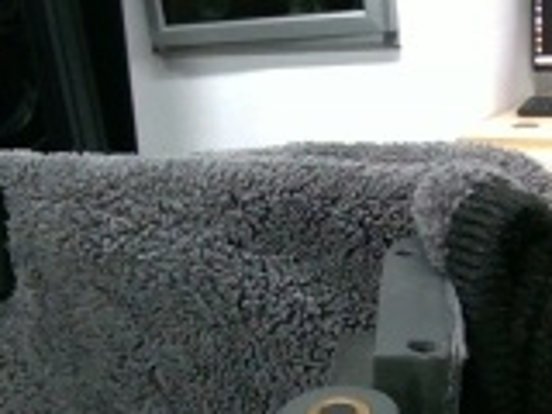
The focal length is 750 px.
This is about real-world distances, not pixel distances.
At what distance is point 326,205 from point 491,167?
30 mm

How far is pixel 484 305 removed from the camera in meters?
0.086

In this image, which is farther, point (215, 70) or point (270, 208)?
point (215, 70)

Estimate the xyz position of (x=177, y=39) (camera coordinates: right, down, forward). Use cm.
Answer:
(-20.5, -36.9, 176.0)

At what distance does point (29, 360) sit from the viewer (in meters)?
0.172

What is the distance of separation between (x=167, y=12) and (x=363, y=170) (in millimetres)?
1735

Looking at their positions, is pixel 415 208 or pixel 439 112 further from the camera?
pixel 439 112

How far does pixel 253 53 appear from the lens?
5.486ft

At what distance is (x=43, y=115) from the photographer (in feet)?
5.392

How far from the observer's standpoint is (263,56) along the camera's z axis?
1656 millimetres

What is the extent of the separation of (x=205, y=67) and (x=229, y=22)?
0.467 ft

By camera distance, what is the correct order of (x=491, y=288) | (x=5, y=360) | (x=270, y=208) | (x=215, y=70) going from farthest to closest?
(x=215, y=70) → (x=5, y=360) → (x=270, y=208) → (x=491, y=288)

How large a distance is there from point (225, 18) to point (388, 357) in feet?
5.441

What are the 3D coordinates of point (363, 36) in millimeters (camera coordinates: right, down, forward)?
(174, -329, 1461)

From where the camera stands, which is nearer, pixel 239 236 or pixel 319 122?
pixel 239 236

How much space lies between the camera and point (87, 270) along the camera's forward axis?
0.161 m

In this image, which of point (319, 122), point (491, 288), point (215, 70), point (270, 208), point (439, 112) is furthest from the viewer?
point (215, 70)

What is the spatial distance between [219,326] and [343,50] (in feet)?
4.713

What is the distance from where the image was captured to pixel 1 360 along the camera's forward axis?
175 millimetres

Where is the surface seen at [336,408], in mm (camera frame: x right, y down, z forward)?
(6, 19, 69)

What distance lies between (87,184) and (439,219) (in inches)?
3.54

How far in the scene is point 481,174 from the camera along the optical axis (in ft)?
0.296

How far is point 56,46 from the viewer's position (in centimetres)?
156.8
